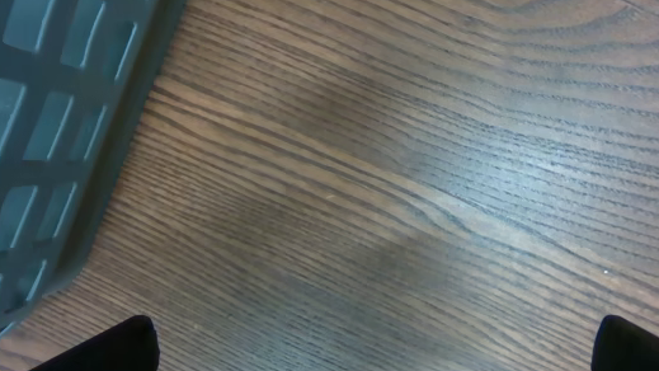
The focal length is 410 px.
After a 5.2 cm push forward along its pointing axis, is the end effector still shy of the grey basket @ <69, 22>? Answer in JSON. -> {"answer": true}
how far sideways is the grey basket @ <69, 22> from the tool tip
Measure in cm. Answer in JSON. Count right as positive. -> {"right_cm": -10.0}
In the picture from the camera on the wrist, what's the up/down difference between the grey basket @ <69, 22> and the gripper's direction line? Measure in cm. Answer in JSON. Count down as positive. -> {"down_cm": -6.3}
